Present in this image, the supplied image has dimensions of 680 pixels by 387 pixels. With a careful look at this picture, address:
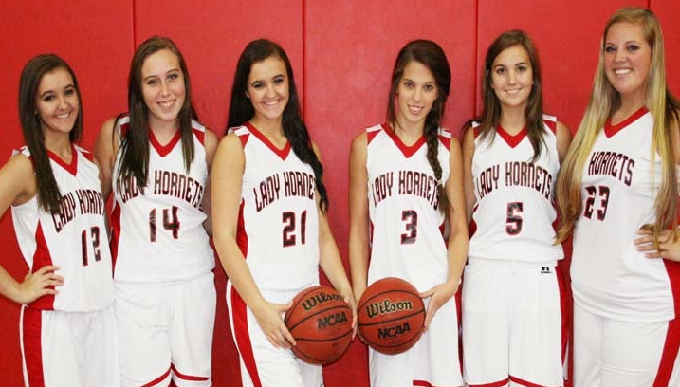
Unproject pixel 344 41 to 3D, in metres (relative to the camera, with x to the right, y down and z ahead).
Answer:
(0.02, -0.61, 2.49)

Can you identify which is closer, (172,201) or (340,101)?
(172,201)

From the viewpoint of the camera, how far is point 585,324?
1960mm

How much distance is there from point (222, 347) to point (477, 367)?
110 centimetres

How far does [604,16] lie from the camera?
246 centimetres

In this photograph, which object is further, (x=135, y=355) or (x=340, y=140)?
(x=340, y=140)

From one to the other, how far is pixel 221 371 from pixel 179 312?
69cm

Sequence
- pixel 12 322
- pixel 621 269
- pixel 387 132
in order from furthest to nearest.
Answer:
pixel 12 322, pixel 387 132, pixel 621 269

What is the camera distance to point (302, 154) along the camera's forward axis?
209cm

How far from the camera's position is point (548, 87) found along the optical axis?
8.18 ft

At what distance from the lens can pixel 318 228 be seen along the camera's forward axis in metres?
2.12

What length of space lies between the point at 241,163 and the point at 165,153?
11.4 inches

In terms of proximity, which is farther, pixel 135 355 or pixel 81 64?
pixel 81 64

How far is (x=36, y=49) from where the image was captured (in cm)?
253

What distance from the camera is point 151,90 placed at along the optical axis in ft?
6.61

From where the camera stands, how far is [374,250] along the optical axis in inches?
84.6

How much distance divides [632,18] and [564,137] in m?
0.45

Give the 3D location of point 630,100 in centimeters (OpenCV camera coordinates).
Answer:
(93, -30, 196)

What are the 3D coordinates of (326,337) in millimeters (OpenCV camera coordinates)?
(-38, 416, 1795)

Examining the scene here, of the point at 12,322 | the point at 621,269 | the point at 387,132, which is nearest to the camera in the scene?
the point at 621,269

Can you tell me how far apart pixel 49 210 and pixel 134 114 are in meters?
0.41

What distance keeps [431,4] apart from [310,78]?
563mm

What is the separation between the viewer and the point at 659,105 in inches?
73.1
